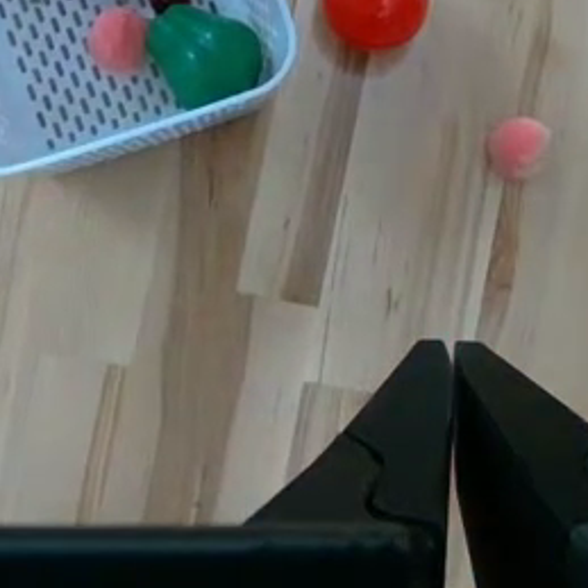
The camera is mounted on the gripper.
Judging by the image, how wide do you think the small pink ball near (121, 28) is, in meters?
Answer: 0.026 meters.
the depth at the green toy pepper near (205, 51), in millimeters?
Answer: 343 millimeters.
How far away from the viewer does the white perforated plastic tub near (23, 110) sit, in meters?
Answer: 0.363 meters.
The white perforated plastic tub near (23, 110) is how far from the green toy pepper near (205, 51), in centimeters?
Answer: 10.1 centimeters.
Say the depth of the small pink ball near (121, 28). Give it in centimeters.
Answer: 34.9 centimeters.
